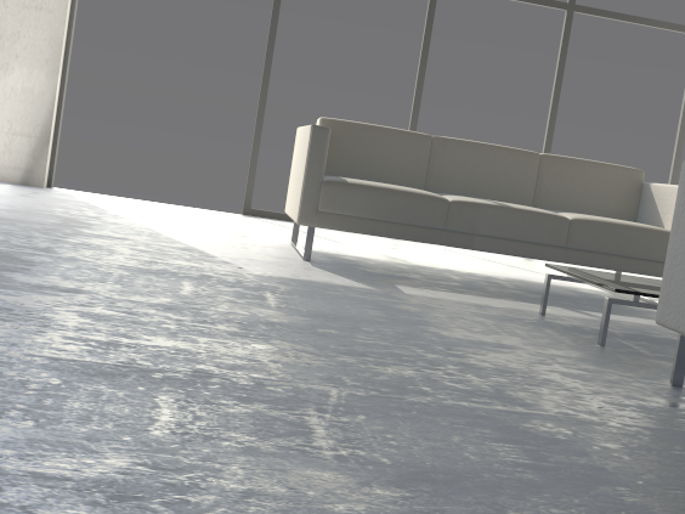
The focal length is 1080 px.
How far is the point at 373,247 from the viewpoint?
613 centimetres

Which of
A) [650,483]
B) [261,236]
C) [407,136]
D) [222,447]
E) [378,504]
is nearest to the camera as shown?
[378,504]

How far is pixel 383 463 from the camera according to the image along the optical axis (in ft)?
5.47

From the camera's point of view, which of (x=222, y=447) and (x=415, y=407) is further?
(x=415, y=407)

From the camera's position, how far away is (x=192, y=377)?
81.8 inches

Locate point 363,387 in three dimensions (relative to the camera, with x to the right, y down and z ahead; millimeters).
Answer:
(45, 268, 2221)

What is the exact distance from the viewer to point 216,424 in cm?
176

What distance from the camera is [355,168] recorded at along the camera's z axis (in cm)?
530

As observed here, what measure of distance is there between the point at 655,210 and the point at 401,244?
185 centimetres

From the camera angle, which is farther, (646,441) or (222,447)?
(646,441)

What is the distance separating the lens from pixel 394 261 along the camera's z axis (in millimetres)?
5369

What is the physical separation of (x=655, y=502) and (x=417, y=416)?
1.67 ft

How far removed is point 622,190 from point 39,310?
3.65 metres

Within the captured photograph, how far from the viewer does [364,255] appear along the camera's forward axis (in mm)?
5464

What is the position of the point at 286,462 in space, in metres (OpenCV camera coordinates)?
(-0.08, 0.30, 1.60)

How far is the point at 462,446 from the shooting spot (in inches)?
72.6

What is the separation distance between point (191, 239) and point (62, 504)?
3633mm

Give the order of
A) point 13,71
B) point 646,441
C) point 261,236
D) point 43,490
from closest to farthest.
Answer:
point 43,490 → point 646,441 → point 261,236 → point 13,71

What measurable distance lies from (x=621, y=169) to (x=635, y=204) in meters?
0.20

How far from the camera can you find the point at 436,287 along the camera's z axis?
4.44 metres

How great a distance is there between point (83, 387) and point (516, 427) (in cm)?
81

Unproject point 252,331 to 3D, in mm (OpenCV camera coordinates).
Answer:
(-224, 185, 2701)
